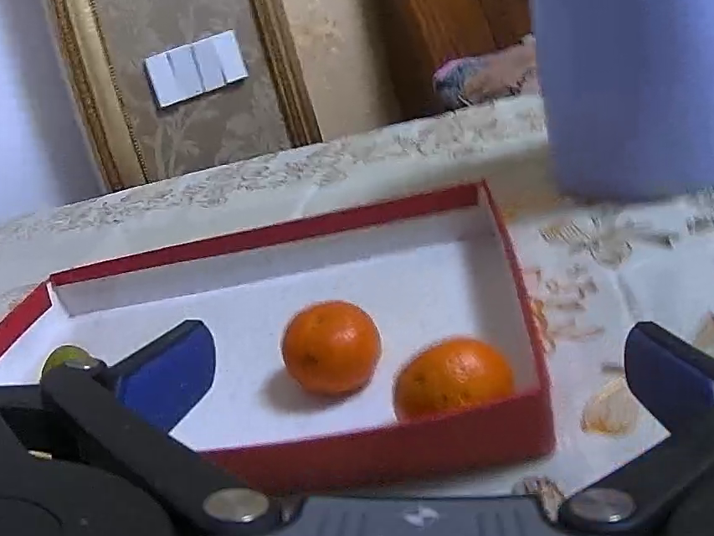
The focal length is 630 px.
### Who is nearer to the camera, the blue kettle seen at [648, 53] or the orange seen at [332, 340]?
the orange

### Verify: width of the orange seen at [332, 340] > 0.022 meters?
yep

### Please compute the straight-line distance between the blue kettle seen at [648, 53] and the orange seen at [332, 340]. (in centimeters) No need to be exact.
~25 centimeters

